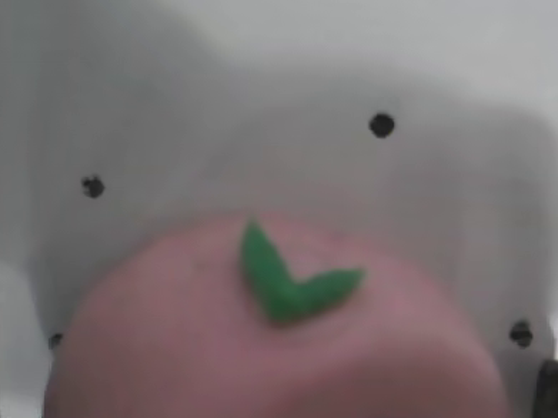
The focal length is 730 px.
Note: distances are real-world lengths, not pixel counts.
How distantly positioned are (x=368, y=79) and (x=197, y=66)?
1.04 inches

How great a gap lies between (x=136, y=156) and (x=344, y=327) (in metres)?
0.043

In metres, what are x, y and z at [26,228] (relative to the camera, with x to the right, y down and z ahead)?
(-0.041, 0.003, 0.119)

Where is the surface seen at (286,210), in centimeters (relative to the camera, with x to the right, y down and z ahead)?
(0.1, 0.0, 11.9)

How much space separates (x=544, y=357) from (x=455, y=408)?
0.034m

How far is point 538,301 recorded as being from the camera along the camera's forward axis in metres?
0.125

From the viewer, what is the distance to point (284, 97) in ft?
0.373

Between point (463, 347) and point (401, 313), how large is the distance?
10mm

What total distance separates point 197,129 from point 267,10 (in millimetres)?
21

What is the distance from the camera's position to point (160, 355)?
9.9cm

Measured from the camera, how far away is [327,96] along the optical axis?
114mm

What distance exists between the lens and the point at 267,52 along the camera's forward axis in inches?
4.40

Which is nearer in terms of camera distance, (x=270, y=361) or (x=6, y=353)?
(x=270, y=361)

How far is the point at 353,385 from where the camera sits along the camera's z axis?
97 millimetres

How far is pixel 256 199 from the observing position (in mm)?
118

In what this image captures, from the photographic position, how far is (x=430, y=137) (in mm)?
116

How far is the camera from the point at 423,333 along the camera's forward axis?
4.02 inches

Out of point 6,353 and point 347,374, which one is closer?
point 347,374

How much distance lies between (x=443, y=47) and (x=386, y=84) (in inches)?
0.39

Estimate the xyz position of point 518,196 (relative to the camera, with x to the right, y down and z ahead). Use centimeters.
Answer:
(3.9, -0.2, 11.9)
